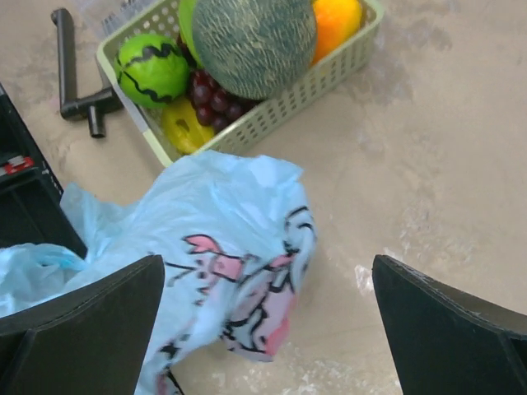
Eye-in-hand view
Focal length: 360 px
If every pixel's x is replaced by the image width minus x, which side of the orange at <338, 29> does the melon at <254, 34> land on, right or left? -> right
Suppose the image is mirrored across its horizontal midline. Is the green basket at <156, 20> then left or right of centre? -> left
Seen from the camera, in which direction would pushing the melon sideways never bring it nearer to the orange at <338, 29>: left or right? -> left
